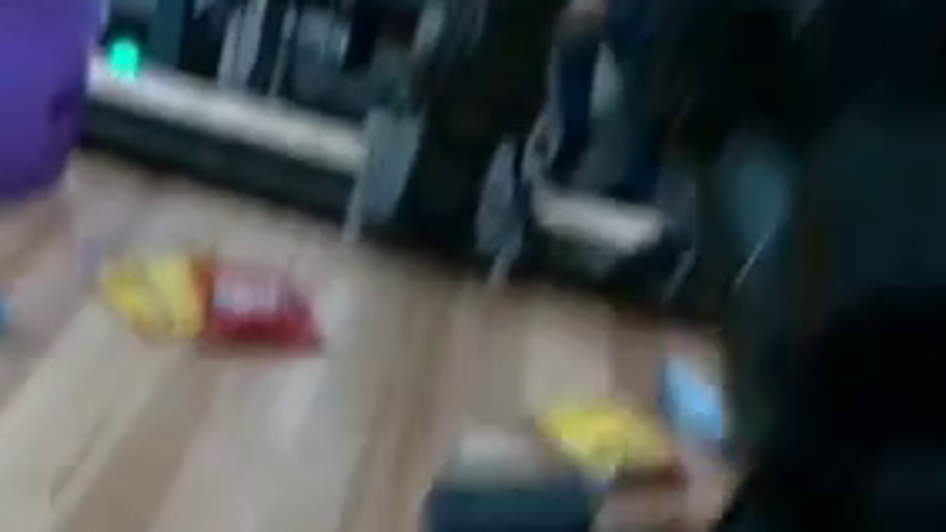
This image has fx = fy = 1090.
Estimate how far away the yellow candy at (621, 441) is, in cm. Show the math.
Physical size ≈ 7.2 cm
Edge pixels: (549, 441), (670, 441)
Apparent size = 670 − 549 = 121 px
Distance = focal length × physical size / apparent size = 1090 × 7.2 / 121 = 64.9 cm
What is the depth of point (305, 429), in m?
0.570
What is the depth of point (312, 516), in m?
0.514
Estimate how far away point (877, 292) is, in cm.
17.4
